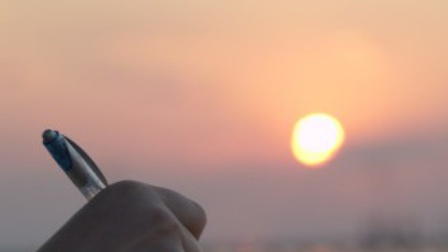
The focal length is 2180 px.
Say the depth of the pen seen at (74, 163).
1266 millimeters
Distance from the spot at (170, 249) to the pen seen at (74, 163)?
165 millimeters
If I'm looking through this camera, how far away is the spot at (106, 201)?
1140 millimeters
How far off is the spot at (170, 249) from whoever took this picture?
1119 millimeters
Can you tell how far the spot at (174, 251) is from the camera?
1120 millimeters
